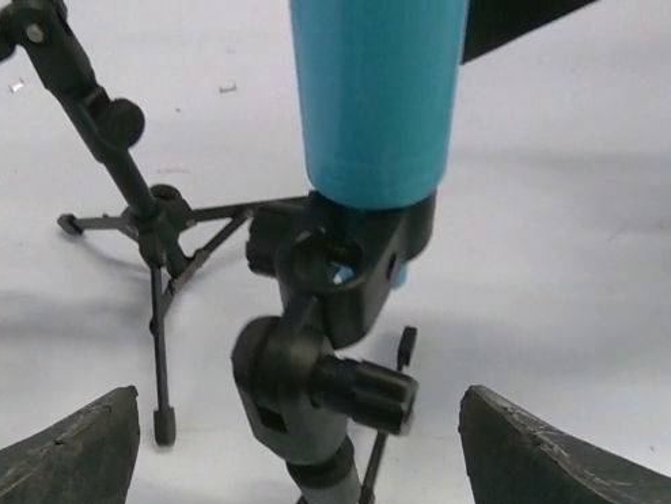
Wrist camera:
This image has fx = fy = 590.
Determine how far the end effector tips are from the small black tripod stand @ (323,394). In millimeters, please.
42 mm
